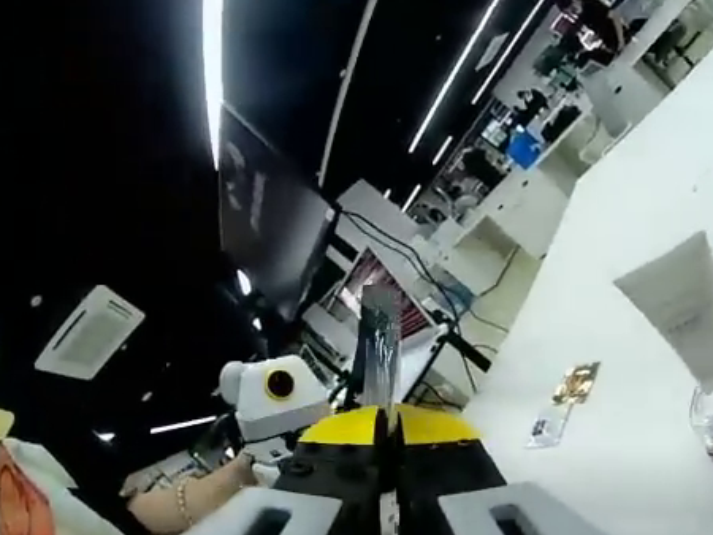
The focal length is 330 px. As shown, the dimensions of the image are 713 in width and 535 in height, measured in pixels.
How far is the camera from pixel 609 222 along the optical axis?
0.570m

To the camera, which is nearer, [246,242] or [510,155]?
[246,242]

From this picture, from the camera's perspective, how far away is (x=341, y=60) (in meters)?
2.739

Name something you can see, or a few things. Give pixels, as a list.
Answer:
- pouch (379,331)
- tube (685,315)

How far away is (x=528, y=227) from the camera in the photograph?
107.15 inches

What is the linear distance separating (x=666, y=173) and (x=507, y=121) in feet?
17.183

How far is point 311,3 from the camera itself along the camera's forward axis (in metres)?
1.957

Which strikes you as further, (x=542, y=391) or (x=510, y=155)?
(x=510, y=155)

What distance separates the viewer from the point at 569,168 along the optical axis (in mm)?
2330

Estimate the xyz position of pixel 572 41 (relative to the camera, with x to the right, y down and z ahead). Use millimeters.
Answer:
(3046, -3313, 3275)

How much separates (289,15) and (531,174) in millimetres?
2286

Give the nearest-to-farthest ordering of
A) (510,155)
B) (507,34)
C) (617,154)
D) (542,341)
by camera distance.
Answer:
(542,341) < (617,154) < (510,155) < (507,34)

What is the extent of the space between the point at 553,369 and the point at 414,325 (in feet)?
1.153

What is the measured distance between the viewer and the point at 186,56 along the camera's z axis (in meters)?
1.638

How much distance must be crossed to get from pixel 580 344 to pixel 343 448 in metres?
0.482

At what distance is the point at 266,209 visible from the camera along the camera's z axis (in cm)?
72.6

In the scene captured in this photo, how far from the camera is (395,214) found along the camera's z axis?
514.8cm

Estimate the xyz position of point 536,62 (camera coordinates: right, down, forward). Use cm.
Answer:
(276.0, -326.9, 400.6)
